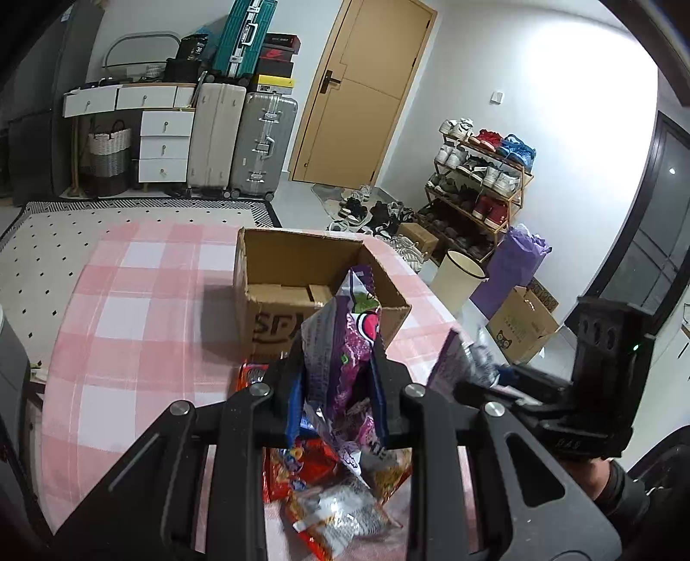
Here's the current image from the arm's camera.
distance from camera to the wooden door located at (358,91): 230.0 cm
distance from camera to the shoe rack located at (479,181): 161.9 cm
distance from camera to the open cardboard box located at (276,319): 34.6 cm
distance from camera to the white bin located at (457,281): 140.3 cm
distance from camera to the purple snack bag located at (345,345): 9.3 cm
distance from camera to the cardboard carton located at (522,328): 128.4 cm
